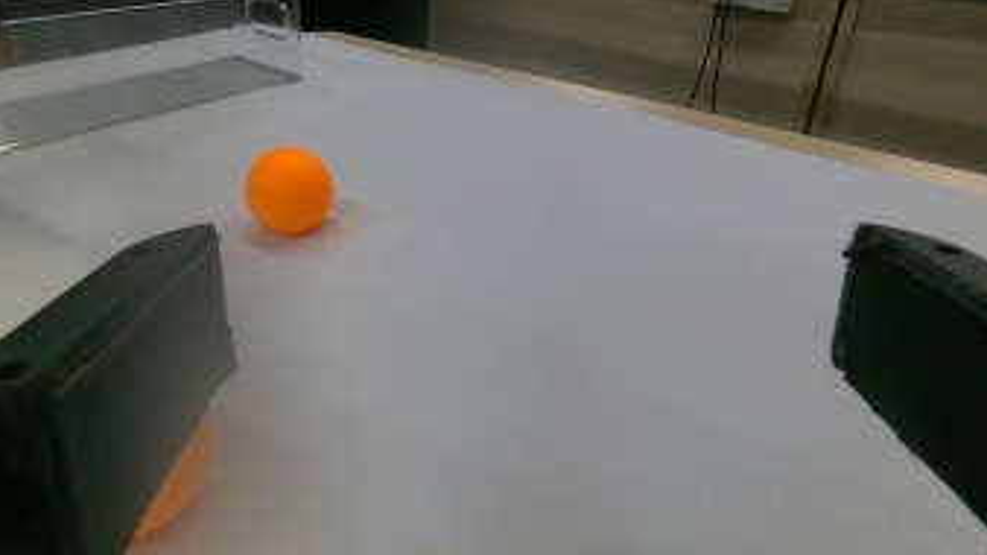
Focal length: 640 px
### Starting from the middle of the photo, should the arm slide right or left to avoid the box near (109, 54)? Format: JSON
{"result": "right"}

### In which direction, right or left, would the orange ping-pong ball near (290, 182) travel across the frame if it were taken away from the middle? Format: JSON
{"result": "left"}

